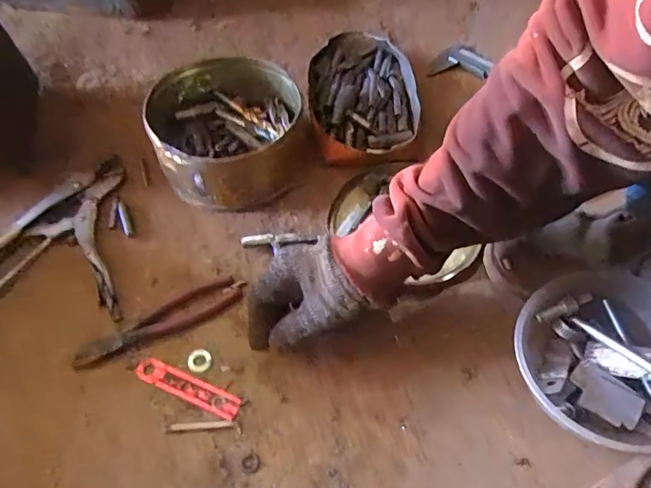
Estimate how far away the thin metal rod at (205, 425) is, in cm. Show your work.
Edge pixels: (168, 428), (235, 424)
Actual size across the view ≈ 6.4 cm
Size in the image = √((235 − 168)² + (428 − 424)²) = 67 px
Focal length ≈ 480 px
Distance = focal length × actual size / size in the image = 480 × 6.4 / 67 = 45.9 cm
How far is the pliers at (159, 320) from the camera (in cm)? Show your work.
Edge pixels: (71, 363), (245, 284)
Actual size across the view ≈ 20.1 cm
Size in the image = √((245 − 71)² + (363 − 284)²) = 191 px
Distance = focal length × actual size / size in the image = 480 × 20.1 / 191 = 50.5 cm
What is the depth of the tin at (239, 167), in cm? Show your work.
Edge pixels: (144, 127), (309, 127)
Actual size across the view ≈ 21.2 cm
Size in the image = 309 − 144 = 165 px
Distance = focal length × actual size / size in the image = 480 × 21.2 / 165 = 61.7 cm
